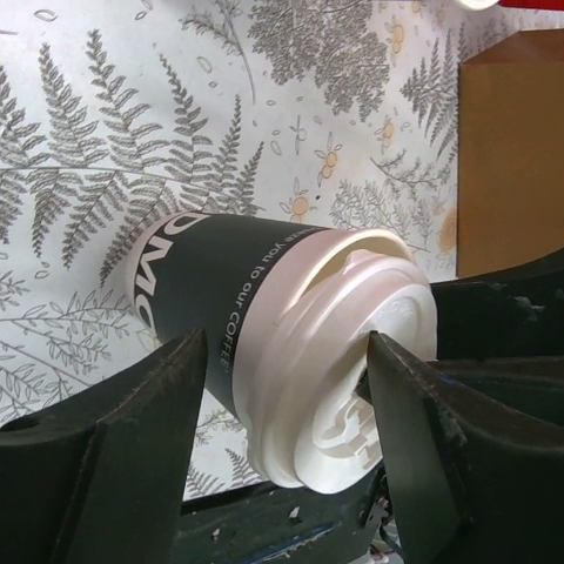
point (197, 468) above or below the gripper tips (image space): below
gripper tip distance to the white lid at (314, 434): 3 centimetres
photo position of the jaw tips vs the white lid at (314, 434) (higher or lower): higher
